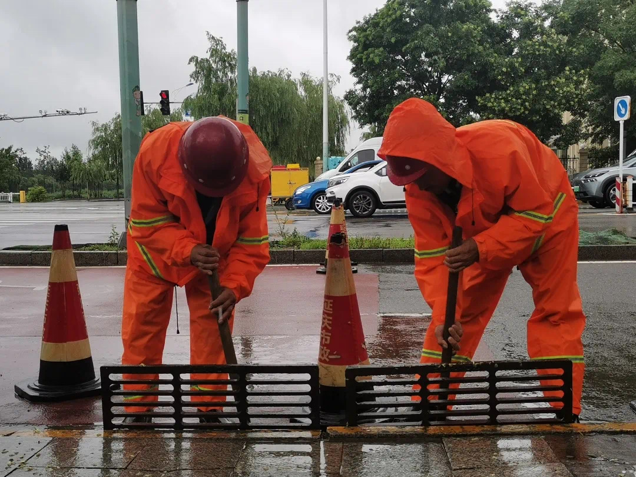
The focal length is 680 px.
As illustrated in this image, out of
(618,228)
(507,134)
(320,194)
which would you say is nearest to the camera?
(507,134)

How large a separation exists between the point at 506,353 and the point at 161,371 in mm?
2596

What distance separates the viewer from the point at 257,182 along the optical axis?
10.7ft

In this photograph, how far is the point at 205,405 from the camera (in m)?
3.20

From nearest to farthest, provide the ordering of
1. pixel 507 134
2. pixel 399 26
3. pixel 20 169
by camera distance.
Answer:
pixel 507 134 → pixel 399 26 → pixel 20 169

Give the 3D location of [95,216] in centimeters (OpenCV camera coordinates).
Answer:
(-730, -72, 2223)

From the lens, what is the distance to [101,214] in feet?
77.0

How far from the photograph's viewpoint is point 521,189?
2.97 metres

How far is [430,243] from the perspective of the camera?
3271mm

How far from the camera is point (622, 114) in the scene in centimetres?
1537

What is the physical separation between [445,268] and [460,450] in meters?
0.90

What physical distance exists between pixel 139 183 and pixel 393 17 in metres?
25.8

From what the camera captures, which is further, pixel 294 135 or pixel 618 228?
pixel 294 135

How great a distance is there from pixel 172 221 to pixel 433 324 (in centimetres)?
136

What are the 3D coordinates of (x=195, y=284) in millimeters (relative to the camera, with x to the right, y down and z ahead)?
(-606, 229, 3365)

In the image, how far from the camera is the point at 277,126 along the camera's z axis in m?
35.2

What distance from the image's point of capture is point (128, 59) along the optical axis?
9.83 meters

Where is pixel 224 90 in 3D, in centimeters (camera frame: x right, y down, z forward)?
(-466, -737, 3391)

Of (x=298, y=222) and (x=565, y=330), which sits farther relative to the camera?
(x=298, y=222)

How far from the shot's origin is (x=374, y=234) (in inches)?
496

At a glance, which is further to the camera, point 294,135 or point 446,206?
point 294,135

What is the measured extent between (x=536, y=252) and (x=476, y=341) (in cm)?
57

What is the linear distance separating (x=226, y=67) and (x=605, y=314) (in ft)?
100
